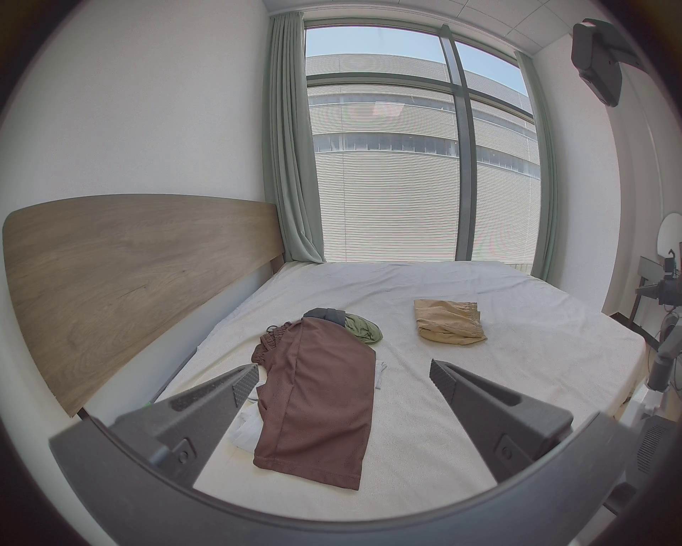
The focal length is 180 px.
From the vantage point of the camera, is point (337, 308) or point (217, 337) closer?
point (217, 337)

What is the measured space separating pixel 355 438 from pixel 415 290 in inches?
29.43

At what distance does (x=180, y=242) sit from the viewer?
0.479m

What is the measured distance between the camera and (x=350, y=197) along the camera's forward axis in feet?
4.737

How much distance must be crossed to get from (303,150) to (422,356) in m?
1.435

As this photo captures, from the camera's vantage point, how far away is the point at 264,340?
0.494 m

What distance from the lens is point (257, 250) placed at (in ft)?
3.365

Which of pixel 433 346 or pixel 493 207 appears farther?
pixel 493 207

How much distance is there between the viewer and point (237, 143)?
32.45 inches

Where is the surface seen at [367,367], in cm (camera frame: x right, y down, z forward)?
(6.6, 23.0, 41.7)

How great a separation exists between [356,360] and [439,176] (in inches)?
66.11

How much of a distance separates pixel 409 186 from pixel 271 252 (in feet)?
4.047

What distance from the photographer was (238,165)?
2.828 ft

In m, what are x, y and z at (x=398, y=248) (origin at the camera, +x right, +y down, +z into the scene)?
(0.513, -0.221, 1.579)

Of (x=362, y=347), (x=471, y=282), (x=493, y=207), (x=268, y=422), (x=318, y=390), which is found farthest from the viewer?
(x=493, y=207)

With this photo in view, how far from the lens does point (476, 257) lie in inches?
59.71

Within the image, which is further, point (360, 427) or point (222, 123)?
point (222, 123)

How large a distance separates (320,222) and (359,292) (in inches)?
29.83

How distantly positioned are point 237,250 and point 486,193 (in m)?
2.033

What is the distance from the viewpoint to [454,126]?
1.251 metres

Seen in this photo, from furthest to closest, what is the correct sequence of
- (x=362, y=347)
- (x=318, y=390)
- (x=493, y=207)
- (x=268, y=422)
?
1. (x=493, y=207)
2. (x=362, y=347)
3. (x=318, y=390)
4. (x=268, y=422)

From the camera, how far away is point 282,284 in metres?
0.989

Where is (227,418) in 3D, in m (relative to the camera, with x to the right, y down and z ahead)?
(-0.049, 0.063, 0.058)
